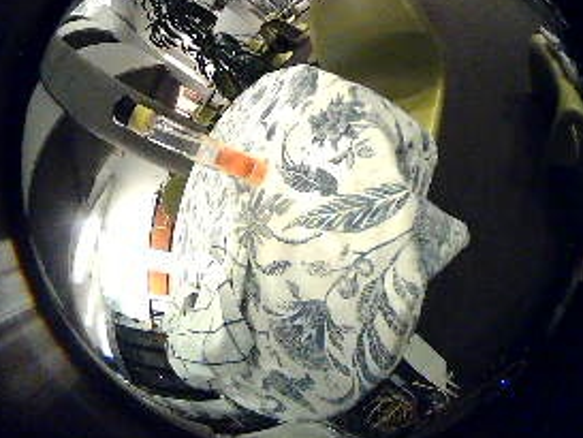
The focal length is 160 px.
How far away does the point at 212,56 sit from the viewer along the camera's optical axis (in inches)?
39.63

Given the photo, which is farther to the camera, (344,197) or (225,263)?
(225,263)

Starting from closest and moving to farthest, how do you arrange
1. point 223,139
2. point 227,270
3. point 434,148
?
1. point 227,270
2. point 434,148
3. point 223,139

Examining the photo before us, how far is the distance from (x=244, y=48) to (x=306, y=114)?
1778 mm

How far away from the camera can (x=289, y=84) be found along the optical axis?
237 mm

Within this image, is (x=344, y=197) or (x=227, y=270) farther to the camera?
(x=227, y=270)

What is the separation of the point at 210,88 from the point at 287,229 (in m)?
5.591

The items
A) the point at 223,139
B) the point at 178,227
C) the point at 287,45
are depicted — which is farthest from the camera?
the point at 287,45

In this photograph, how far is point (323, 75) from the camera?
17.4 centimetres

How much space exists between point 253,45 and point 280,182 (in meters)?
3.858

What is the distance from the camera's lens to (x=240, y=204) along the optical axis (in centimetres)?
26.9

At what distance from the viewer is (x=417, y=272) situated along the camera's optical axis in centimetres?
9.6

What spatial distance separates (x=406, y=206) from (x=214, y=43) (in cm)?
199.3

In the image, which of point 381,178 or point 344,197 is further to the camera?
point 344,197

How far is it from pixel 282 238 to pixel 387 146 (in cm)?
14.2

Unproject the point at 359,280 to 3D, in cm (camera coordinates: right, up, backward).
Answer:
(5.1, -5.1, -12.0)

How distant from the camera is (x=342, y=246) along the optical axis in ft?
0.439

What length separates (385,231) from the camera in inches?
4.31

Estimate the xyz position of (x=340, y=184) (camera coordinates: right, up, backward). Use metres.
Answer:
(0.045, 0.030, -0.141)

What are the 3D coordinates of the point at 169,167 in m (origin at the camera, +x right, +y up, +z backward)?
(-1.291, 0.428, -1.419)

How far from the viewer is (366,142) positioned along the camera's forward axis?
124 millimetres

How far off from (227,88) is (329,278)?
2.253 meters

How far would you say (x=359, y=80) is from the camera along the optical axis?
0.408 metres
